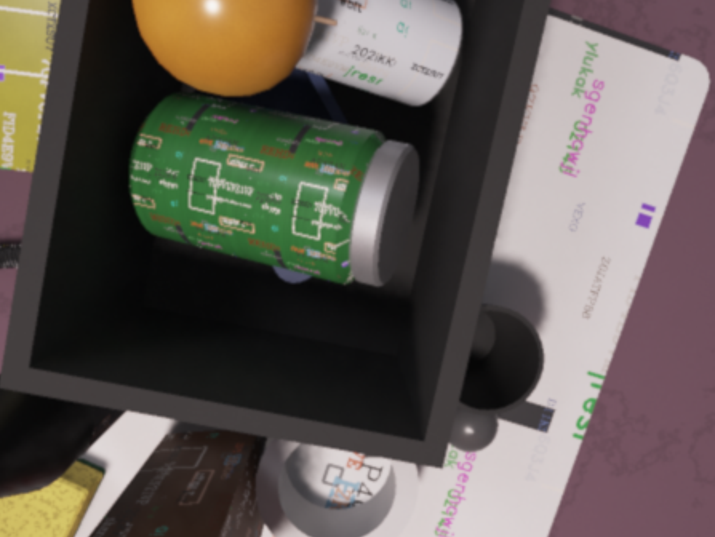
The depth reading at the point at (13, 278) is 46.8 cm.
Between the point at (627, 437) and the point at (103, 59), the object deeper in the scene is the point at (627, 437).
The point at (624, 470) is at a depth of 49.0 cm.
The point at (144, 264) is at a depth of 45.1 cm.
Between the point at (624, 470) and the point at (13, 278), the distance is 45.3 cm.
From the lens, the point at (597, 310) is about 47.6 cm away.
